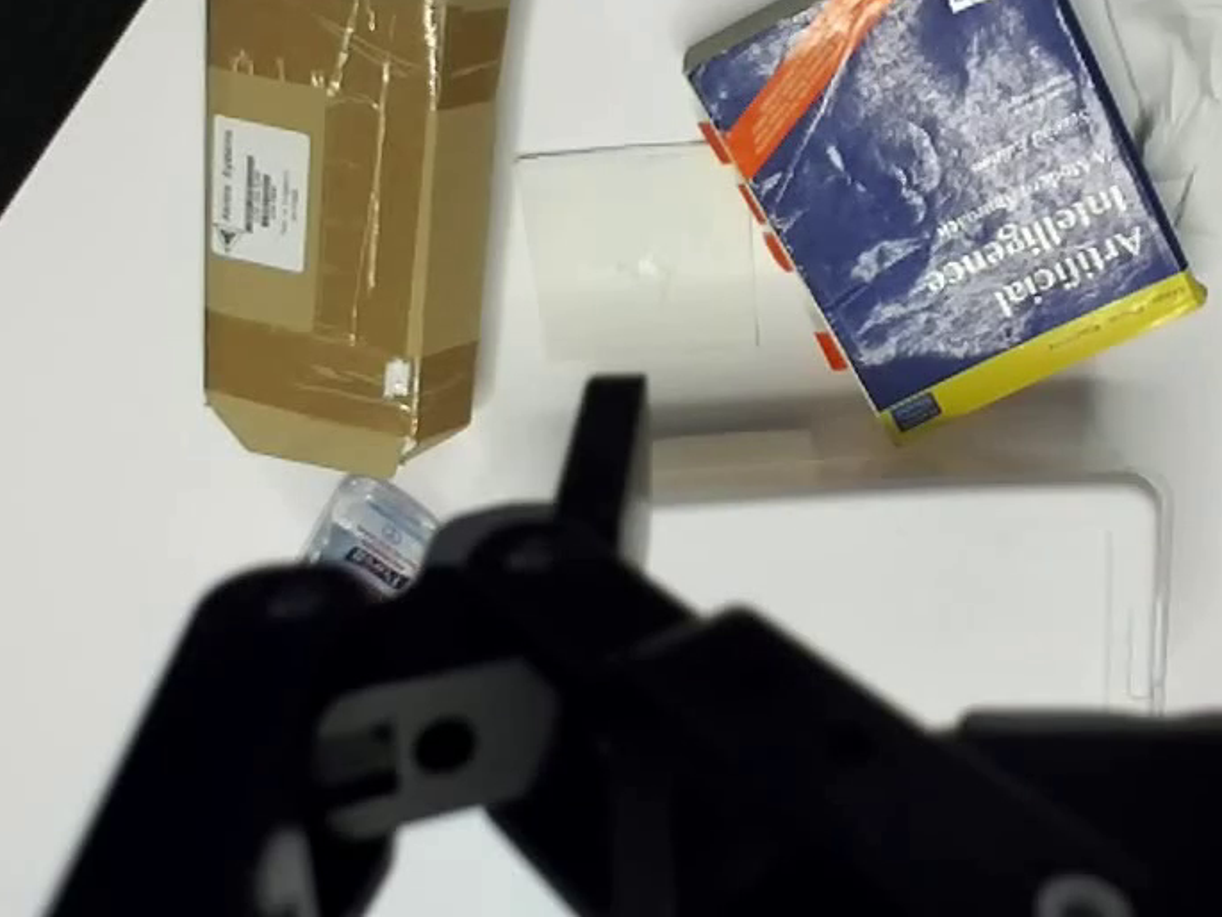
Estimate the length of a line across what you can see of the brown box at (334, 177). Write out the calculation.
True span ≈ 14.0 cm
Edge pixels: (207, 167), (490, 191)
Apparent span = √((490 − 207)² + (191 − 167)²) = 284 px
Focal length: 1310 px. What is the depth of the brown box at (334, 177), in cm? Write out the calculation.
Depth = focal length × true span / apparent span = 1310 × 14.0 / 284 = 64.6 cm
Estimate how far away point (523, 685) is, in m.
0.11
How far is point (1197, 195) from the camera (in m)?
0.72
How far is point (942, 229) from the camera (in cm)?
68.5
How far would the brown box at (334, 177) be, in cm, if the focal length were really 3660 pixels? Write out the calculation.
Depth = focal length × true span / apparent span = 3660 × 14.0 / 284 = 180.4 cm
